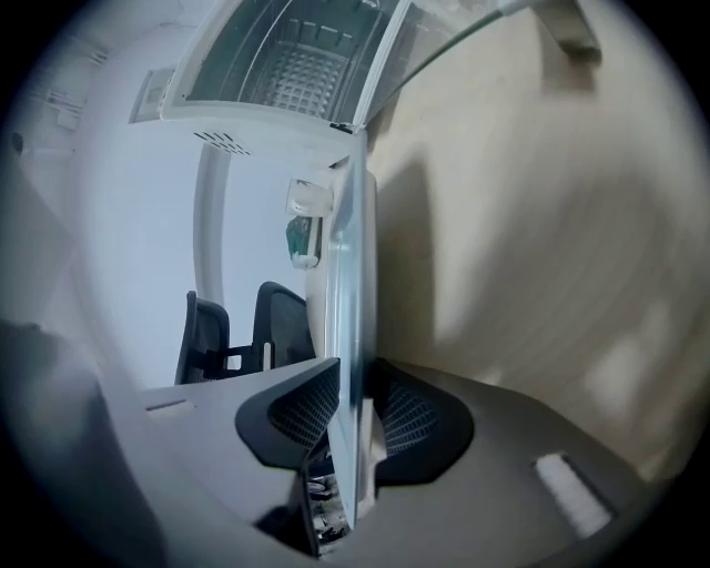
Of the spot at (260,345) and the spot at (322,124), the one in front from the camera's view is the spot at (322,124).
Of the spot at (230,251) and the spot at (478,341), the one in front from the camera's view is the spot at (478,341).
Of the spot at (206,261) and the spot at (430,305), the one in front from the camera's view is the spot at (430,305).
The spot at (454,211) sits 0.088 m from the camera.
